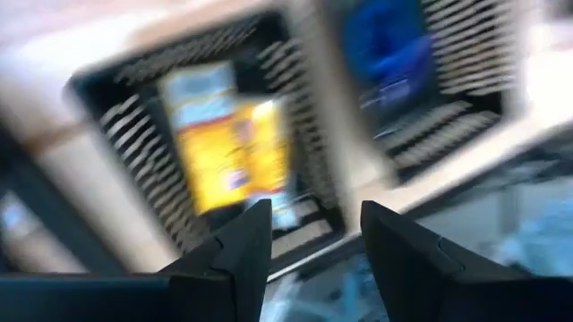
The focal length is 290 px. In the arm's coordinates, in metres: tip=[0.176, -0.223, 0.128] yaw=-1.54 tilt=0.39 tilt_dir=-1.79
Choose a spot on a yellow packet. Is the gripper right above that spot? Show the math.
Yellow packet: pixel (233, 142)
Going straight down, the gripper lands at: (250, 135)
Offset right in the image: about -0.011 m
Offset up in the image: about -0.005 m
Image right, in the arm's axes = (cos(yaw), sin(yaw)) = (cos(-1.54), sin(-1.54)) = (0.031, -1.000)
Image up, in the arm's axes = (-sin(yaw), cos(yaw)) = (1.000, 0.031)
Move = offset right * image right + offset up * image up = -0.011 * (0.031, -1.000) + (-0.005) * (1.000, 0.031) = (-0.005, 0.011) m
Goal = tip + move = (0.176, -0.223) + (-0.005, 0.011) = (0.171, -0.212) m
Length of the move = sqrt((-0.005)^2 + 0.011^2) = 0.012 m
Lined up (within 0.02 m)? 0.012 < 0.02, so yes
